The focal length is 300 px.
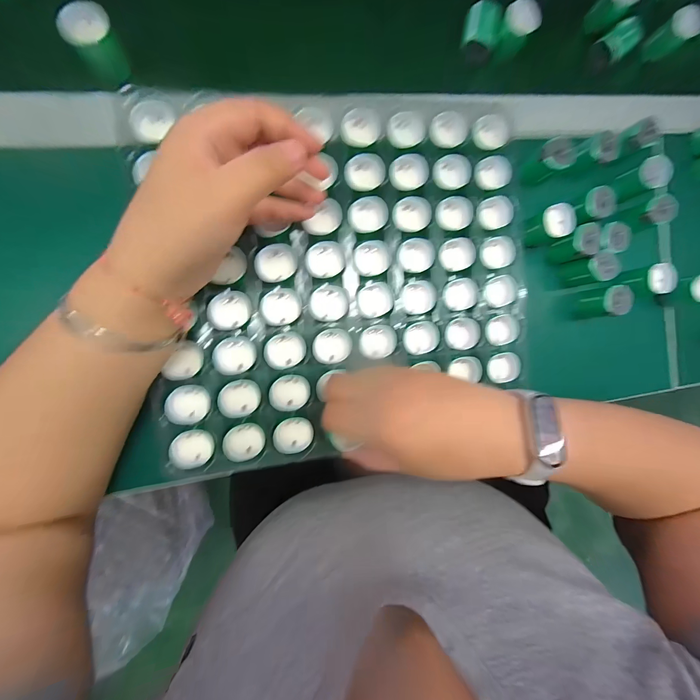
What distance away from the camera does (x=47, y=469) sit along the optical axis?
212 mm

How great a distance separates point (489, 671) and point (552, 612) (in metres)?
0.047

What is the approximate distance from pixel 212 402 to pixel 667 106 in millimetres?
631

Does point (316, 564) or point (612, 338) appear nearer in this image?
point (316, 564)

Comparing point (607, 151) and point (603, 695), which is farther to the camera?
point (607, 151)

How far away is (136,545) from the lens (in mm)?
632

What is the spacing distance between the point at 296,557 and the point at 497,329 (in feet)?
0.841

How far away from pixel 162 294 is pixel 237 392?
0.105 metres

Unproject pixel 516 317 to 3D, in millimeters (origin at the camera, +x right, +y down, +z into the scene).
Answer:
(157, -30, 279)

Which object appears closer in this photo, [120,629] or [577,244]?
[577,244]

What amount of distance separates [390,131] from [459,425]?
0.245 meters

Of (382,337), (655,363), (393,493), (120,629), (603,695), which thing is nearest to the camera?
(603,695)

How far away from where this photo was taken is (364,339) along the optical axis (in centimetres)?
26.9

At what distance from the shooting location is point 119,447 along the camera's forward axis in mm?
243

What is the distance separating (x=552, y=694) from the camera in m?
0.135

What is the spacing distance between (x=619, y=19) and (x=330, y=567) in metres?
0.576

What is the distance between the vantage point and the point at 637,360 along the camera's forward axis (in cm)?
36.9

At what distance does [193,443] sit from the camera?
0.800 feet

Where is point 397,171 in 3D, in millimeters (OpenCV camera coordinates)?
(41, -153, 253)

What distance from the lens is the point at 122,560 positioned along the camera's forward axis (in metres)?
0.612

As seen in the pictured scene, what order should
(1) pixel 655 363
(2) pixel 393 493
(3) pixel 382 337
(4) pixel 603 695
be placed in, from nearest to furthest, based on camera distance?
(4) pixel 603 695
(2) pixel 393 493
(3) pixel 382 337
(1) pixel 655 363

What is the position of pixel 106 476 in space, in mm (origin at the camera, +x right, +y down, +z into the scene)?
(-198, 103, 240)

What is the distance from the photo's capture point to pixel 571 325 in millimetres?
424
